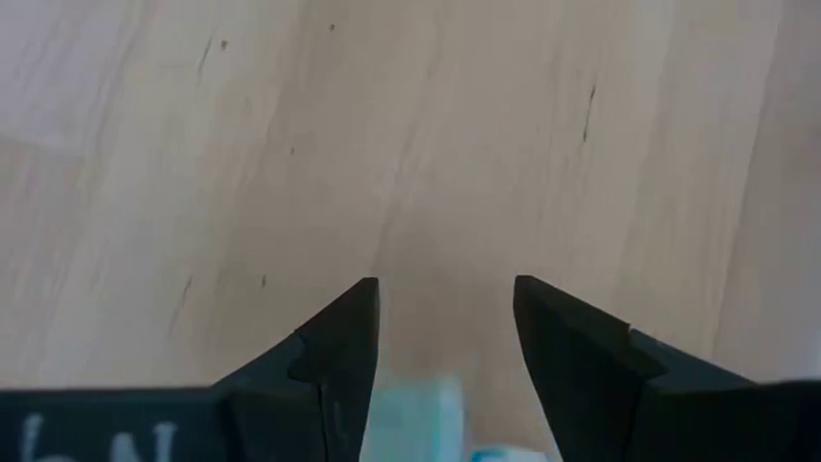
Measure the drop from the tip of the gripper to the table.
The drop is 39 mm.
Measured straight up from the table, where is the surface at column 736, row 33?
Its height is 0 mm.
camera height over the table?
The camera is at 146 mm.
